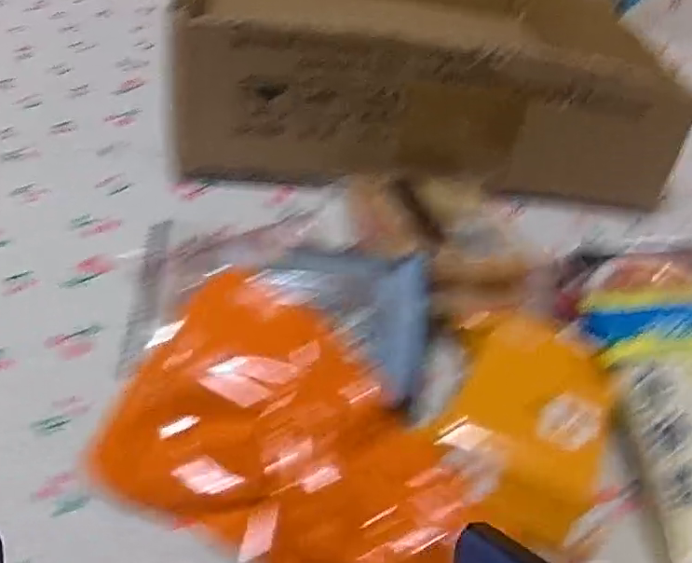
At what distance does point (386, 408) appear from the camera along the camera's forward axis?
7.52 inches

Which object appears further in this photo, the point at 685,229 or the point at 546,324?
the point at 685,229

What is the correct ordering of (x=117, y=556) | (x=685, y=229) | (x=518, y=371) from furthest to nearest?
(x=685, y=229)
(x=518, y=371)
(x=117, y=556)

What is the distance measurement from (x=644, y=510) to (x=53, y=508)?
197mm

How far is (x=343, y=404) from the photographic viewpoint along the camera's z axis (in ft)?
0.60

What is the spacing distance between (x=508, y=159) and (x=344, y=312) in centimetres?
14.8

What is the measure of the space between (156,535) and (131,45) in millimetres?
320

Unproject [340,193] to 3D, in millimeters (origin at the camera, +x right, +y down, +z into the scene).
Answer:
(-2, -40, 317)

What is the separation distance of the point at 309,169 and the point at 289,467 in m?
0.17

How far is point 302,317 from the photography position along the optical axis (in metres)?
0.19

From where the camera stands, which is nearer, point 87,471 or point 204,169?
point 87,471

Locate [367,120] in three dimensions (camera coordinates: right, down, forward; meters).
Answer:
(0.010, -0.069, 0.294)

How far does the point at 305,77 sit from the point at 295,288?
106 millimetres

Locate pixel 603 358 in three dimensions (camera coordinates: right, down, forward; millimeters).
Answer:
(94, 25, 240)

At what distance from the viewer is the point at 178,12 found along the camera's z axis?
0.838 feet

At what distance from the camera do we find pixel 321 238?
0.29m

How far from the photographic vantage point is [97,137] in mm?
321

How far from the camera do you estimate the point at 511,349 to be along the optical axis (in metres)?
0.23

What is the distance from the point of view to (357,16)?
45.8 cm

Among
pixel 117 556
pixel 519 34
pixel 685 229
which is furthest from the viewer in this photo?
pixel 519 34

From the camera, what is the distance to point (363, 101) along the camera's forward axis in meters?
0.29

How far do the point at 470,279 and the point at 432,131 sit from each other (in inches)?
3.39

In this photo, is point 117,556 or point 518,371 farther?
point 518,371
